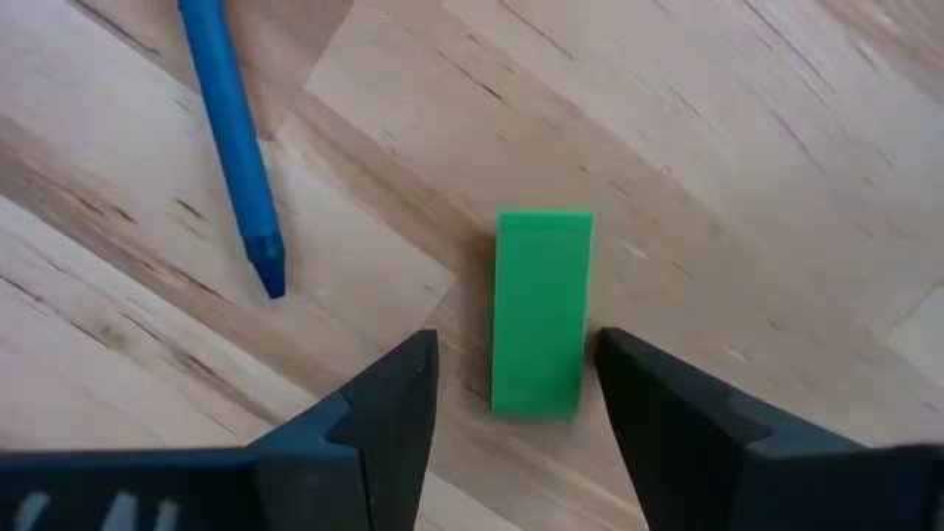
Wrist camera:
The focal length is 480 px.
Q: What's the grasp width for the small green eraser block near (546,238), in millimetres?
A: 17 millimetres
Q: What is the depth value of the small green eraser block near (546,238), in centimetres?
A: 8.8 centimetres
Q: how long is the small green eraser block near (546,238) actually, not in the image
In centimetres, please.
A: 4.1 centimetres
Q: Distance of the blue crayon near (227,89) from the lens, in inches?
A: 3.5 inches
